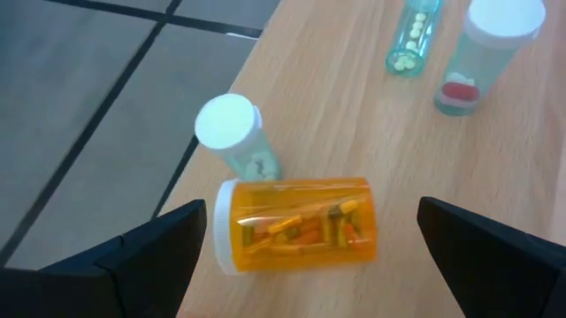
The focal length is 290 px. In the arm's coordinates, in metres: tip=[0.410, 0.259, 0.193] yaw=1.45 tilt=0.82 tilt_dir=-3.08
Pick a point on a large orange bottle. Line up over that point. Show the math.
Large orange bottle: at (299, 223)
Spot straight below the gripper: (316, 221)
Offset right in the image ≈ -0.007 m
Offset up in the image ≈ -0.001 m
Image right, in the arm's axes = (cos(yaw), sin(yaw)) = (cos(1.45), sin(1.45)) = (0.121, 0.993)
Image up, in the arm's axes = (-sin(yaw), cos(yaw)) = (-0.993, 0.121)
Move = offset right × image right + offset up × image up = -0.007 × (0.121, 0.993) + (-0.001) × (-0.993, 0.121) = (0.000, -0.007) m
New position = tip + move = (0.410, 0.259) + (0.000, -0.007) = (0.410, 0.252) m
Distance to move = √(0.000² + (-0.007)²) = 0.007 m
Lined up to begin with (within 0.02 m)? 0.007 < 0.02, so yes
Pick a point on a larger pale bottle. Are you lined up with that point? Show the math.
Larger pale bottle: at (482, 53)
Spot straight below the gripper: (316, 221)
Offset right in the image ≈ 0.078 m
Offset up in the image ≈ 0.065 m
Image right, in the arm's axes = (cos(yaw), sin(yaw)) = (cos(1.45), sin(1.45)) = (0.121, 0.993)
Image up, in the arm's axes = (-sin(yaw), cos(yaw)) = (-0.993, 0.121)
Move = offset right × image right + offset up × image up = 0.078 × (0.121, 0.993) + 0.065 × (-0.993, 0.121) = (-0.055, 0.085) m
New position = tip + move = (0.410, 0.259) + (-0.055, 0.085) = (0.355, 0.344) m
Distance to move = √((-0.055)² + 0.085²) = 0.101 m
Lined up (within 0.02 m)? 0.101 ≥ 0.02, so no
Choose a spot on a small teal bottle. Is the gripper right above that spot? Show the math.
Small teal bottle: at (235, 134)
Spot straight below the gripper: (316, 221)
Offset right in the image ≈ -0.028 m
Offset up in the image ≈ 0.029 m
Image right, in the arm's axes = (cos(yaw), sin(yaw)) = (cos(1.45), sin(1.45)) = (0.121, 0.993)
Image up, in the arm's axes = (-sin(yaw), cos(yaw)) = (-0.993, 0.121)
Move = offset right × image right + offset up × image up = -0.028 × (0.121, 0.993) + 0.029 × (-0.993, 0.121) = (-0.032, -0.024) m
New position = tip + move = (0.410, 0.259) + (-0.032, -0.024) = (0.378, 0.235) m
Distance to move = √((-0.032)² + (-0.024)²) = 0.040 m
Lined up (within 0.02 m)? 0.040 ≥ 0.02, so no
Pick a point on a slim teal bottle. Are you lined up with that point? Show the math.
Slim teal bottle: at (412, 37)
Spot straight below the gripper: (316, 221)
Offset right in the image ≈ 0.065 m
Offset up in the image ≈ 0.118 m
Image right, in the arm's axes = (cos(yaw), sin(yaw)) = (cos(1.45), sin(1.45)) = (0.121, 0.993)
Image up, in the arm's axes = (-sin(yaw), cos(yaw)) = (-0.993, 0.121)
Move = offset right × image right + offset up × image up = 0.065 × (0.121, 0.993) + 0.118 × (-0.993, 0.121) = (-0.109, 0.079) m
New position = tip + move = (0.410, 0.259) + (-0.109, 0.079) = (0.301, 0.338) m
Distance to move = √((-0.109)² + 0.079²) = 0.135 m
Lined up (within 0.02 m)? 0.135 ≥ 0.02, so no
